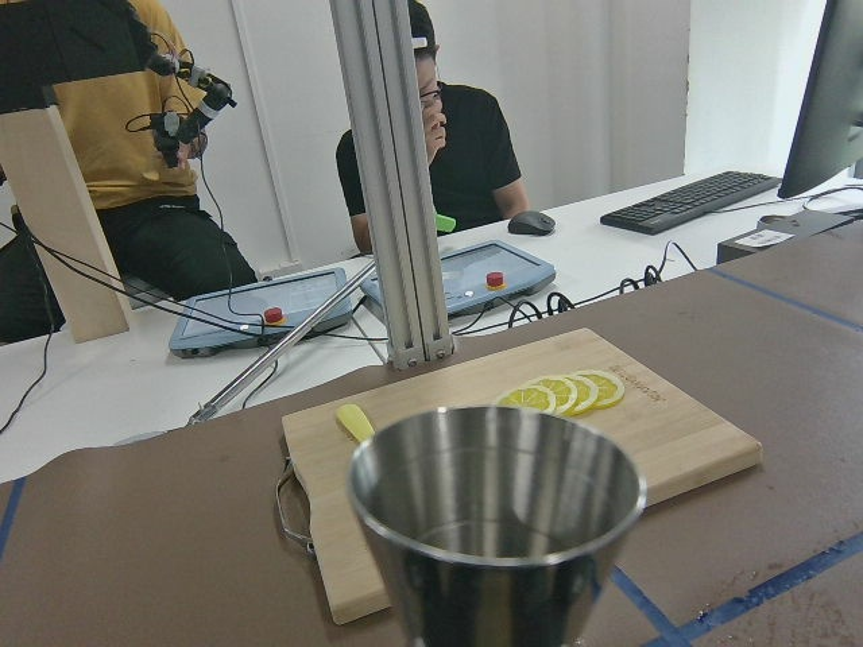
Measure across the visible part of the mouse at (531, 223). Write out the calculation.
Physical size ≈ 9.8 cm
Edge pixels: (509, 223), (554, 223)
Size in the image = 554 - 509 = 45 px
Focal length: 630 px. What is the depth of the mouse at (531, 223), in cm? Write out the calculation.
Distance = focal length · physical size / size in the image = 630 · 9.8 / 45 = 137.2 cm
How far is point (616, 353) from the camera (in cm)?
61.0
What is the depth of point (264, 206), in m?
2.433
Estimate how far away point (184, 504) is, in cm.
51.1
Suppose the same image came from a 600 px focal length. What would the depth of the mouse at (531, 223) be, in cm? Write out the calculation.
Distance = focal length · physical size / size in the image = 600 · 9.8 / 45 = 130.7 cm
